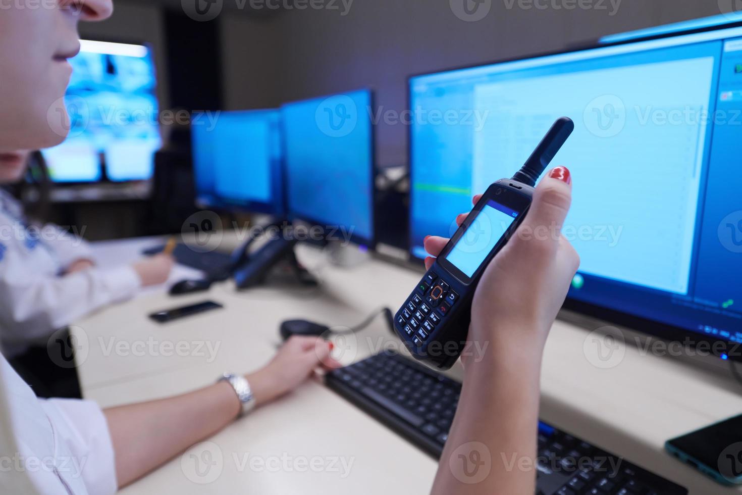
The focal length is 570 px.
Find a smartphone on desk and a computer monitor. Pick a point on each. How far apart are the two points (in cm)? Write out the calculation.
Smartphone on desk: at (184, 311), depth ~ 109.1 cm
Computer monitor: at (331, 162), depth ~ 116.4 cm
Difference in the image plane ~ 40.8 cm
Depth difference = 116.4 - 109.1 = 7.3 cm
Distance = sqrt(difference in the image plane**2 + depth difference**2) = sqrt(40.8**2 + 7.3**2) = 41.4 cm
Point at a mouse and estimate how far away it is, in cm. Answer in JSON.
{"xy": [301, 329], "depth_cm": 95.2}
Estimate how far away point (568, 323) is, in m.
0.978
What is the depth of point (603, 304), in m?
0.717
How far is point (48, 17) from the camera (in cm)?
59.3
